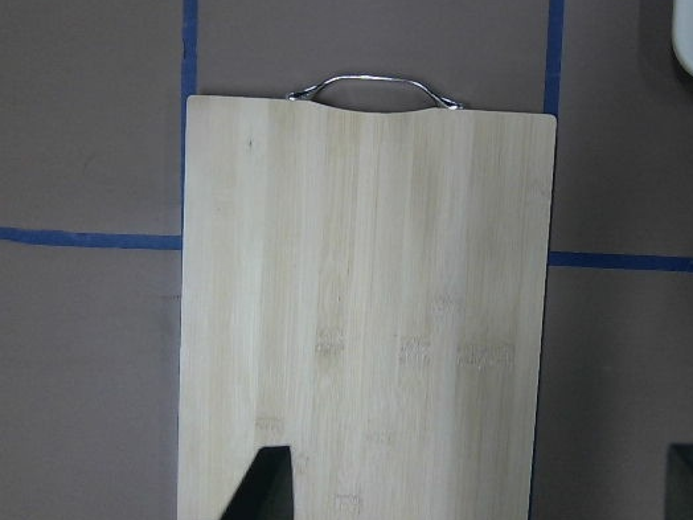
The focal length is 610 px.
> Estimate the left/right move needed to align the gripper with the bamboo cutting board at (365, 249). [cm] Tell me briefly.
Roughly 5.5 centimeters to the left.
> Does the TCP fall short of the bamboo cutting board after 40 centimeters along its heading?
No
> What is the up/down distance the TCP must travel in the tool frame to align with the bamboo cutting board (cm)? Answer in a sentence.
The bamboo cutting board is 2.4 centimeters up.
